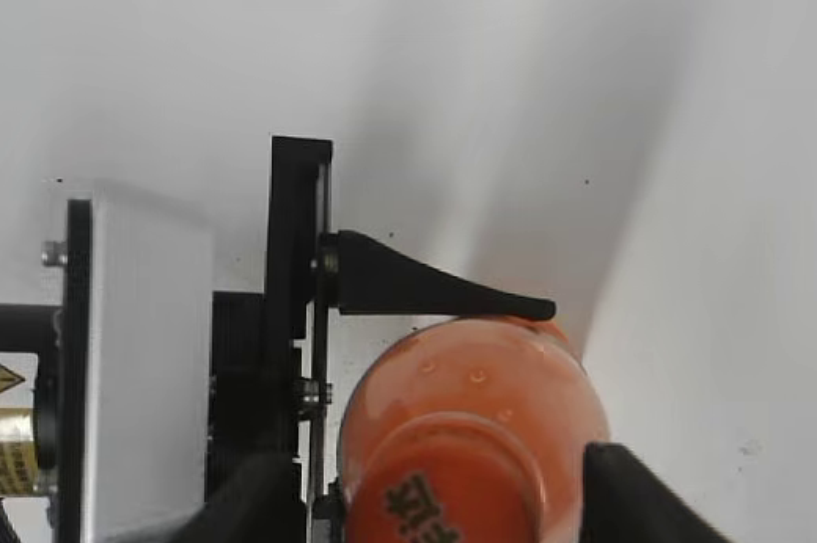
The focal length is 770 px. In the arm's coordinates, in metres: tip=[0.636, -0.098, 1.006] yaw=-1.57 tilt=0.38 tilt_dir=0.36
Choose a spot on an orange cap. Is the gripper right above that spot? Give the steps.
Orange cap: at (440, 529)
Going straight down, the gripper lands at: (439, 509)
Error right in the picture ≈ 0.001 m
Error up in the picture ≈ -0.002 m
Picture right, in the arm's axes = (cos(yaw), sin(yaw)) = (cos(-1.57), sin(-1.57)) = (0.001, -1.000)
Picture up, in the arm's axes = (-sin(yaw), cos(yaw)) = (1.000, 0.001)
Move = error right × picture right + error up × picture up = 0.001 × (0.001, -1.000) + (-0.002) × (1.000, 0.001) = (-0.002, -0.001) m
Target = tip + move = (0.636, -0.098) + (-0.002, -0.001) = (0.634, -0.099) m
Distance to move = √((-0.002)² + (-0.001)²) = 0.002 m
Lined up (within 0.02 m)? 0.002 < 0.02, so yes
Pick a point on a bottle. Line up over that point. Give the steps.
Bottle: at (423, 501)
Going straight down, the gripper lands at: (439, 509)
Error right in the picture ≈ -0.002 m
Error up in the picture ≈ 0.002 m
Picture right, in the arm's axes = (cos(yaw), sin(yaw)) = (cos(-1.57), sin(-1.57)) = (0.001, -1.000)
Picture up, in the arm's axes = (-sin(yaw), cos(yaw)) = (1.000, 0.001)
Move = error right × picture right + error up × picture up = -0.002 × (0.001, -1.000) + 0.002 × (1.000, 0.001) = (0.002, 0.002) m
Target = tip + move = (0.636, -0.098) + (0.002, 0.002) = (0.638, -0.096) m
Distance to move = √(0.002² + 0.002²) = 0.003 m
Lined up already (within 0.02 m)? 0.003 < 0.02, so yes
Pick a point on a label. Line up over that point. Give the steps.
Label: at (5, 375)
Going straight down, the gripper lands at: (439, 509)
Error right in the picture ≈ -0.128 m
Error up in the picture ≈ 0.011 m
Picture right, in the arm's axes = (cos(yaw), sin(yaw)) = (cos(-1.57), sin(-1.57)) = (0.001, -1.000)
Picture up, in the arm's axes = (-sin(yaw), cos(yaw)) = (1.000, 0.001)
Move = error right × picture right + error up × picture up = -0.128 × (0.001, -1.000) + 0.011 × (1.000, 0.001) = (0.011, 0.128) m
Target = tip + move = (0.636, -0.098) + (0.011, 0.128) = (0.647, 0.030) m
Distance to move = √(0.011² + 0.128²) = 0.128 m
Lined up already (within 0.02 m)? 0.128 ≥ 0.02, so no
